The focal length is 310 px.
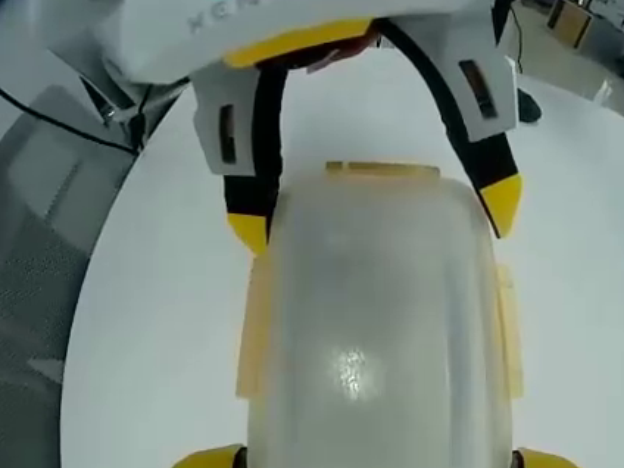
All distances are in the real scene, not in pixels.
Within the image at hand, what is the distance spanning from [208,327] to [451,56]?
0.680 feet

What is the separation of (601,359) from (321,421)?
0.223 metres

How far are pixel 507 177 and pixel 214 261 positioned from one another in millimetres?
202

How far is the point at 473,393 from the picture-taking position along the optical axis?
9.6cm

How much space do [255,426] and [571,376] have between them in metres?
0.213

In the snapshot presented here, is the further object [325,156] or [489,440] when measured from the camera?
[325,156]

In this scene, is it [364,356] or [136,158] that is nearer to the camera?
[364,356]

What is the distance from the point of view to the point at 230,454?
0.084 meters

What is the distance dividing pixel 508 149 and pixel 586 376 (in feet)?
0.607

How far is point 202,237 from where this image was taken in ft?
0.809

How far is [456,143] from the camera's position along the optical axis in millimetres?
108

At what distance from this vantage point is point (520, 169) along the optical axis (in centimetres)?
25.3

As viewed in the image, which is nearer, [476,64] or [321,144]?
[476,64]

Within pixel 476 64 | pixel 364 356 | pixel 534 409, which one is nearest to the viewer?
pixel 476 64

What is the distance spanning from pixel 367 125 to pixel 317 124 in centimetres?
5.0

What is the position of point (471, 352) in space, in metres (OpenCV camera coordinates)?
(0.063, 0.046, 0.104)

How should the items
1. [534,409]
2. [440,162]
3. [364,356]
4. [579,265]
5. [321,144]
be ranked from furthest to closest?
[321,144], [440,162], [579,265], [534,409], [364,356]

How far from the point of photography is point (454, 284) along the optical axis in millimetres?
119

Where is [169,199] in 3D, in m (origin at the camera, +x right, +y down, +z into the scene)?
(-0.138, -0.039, 0.279)

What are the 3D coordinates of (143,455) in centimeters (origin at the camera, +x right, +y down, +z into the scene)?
(-13.2, 14.4, 15.7)

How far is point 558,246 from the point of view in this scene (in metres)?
0.203

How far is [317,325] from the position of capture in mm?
120

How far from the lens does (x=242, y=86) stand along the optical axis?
0.357ft
